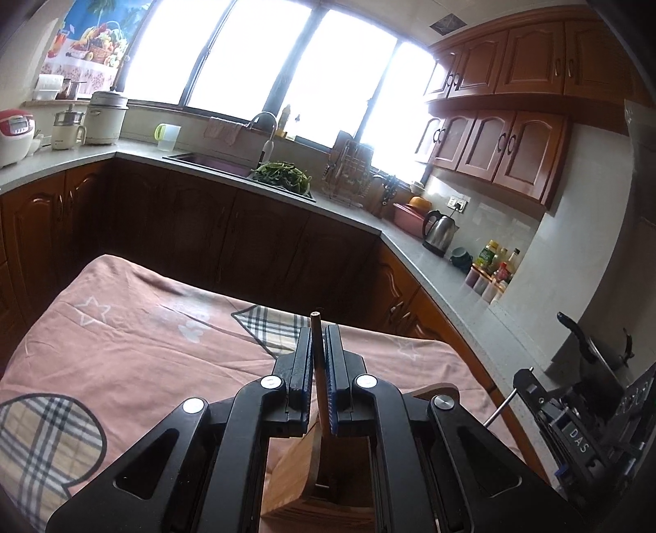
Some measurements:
what is distance of the brown wooden chopstick near x=316, y=324 to the camera
Round it. Say it as you would aloud. Eleven centimetres
Between the kettle near x=441, y=230 and the pink cloth near x=144, y=349, which is further from where the shot was taken? The kettle
Along the viewing direction, how far away is pixel x=195, y=118? Round it. Say it as you would aloud. One hundred thirty-one centimetres
